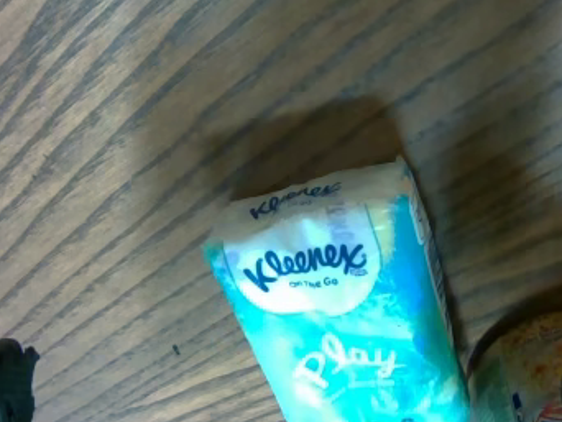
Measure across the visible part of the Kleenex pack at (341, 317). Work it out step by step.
True size: about 5.0 cm
Opposite edges: (250, 344), (441, 289)
Apparent size = sqrt((441 - 250)^2 + (344 - 289)^2) = 199 px
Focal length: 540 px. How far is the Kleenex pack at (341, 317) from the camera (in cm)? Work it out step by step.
Distance from the camera = focal length * true size / apparent size = 540 * 5.0 / 199 = 13.6 cm
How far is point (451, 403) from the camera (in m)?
0.140
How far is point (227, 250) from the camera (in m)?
0.127
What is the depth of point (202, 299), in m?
0.169
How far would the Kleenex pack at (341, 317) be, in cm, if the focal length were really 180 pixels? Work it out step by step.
Distance from the camera = focal length * true size / apparent size = 180 * 5.0 / 199 = 4.5 cm
